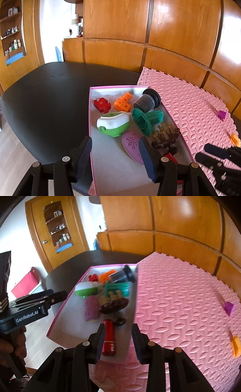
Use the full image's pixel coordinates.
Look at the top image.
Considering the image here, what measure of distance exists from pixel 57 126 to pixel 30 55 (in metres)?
1.72

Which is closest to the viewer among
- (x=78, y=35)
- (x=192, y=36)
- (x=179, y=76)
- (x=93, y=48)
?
(x=192, y=36)

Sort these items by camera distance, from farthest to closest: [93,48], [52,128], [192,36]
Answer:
[93,48] → [192,36] → [52,128]

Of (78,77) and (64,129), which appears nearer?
(64,129)

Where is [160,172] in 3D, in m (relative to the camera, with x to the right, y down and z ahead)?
(0.030, 0.053, 0.060)

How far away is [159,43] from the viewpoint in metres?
0.47

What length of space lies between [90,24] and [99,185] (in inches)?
28.06

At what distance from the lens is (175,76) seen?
1.758 feet

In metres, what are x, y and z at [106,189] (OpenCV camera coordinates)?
(-0.021, 0.146, 0.125)

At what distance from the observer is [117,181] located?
138mm

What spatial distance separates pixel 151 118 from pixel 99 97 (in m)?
0.16

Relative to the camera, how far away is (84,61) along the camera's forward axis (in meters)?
0.67

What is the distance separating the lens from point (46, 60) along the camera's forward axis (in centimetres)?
142.3

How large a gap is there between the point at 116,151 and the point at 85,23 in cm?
68.3

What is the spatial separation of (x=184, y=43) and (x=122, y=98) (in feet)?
1.48

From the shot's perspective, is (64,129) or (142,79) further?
(142,79)

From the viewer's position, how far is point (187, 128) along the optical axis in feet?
0.84

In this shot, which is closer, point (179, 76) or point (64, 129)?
point (64, 129)

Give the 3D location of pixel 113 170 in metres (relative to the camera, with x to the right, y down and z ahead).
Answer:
(-0.012, 0.125, 0.154)

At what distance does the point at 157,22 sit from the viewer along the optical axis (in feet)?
1.34

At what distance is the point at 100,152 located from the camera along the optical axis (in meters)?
0.18

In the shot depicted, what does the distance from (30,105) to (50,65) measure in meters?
0.48

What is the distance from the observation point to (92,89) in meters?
0.30
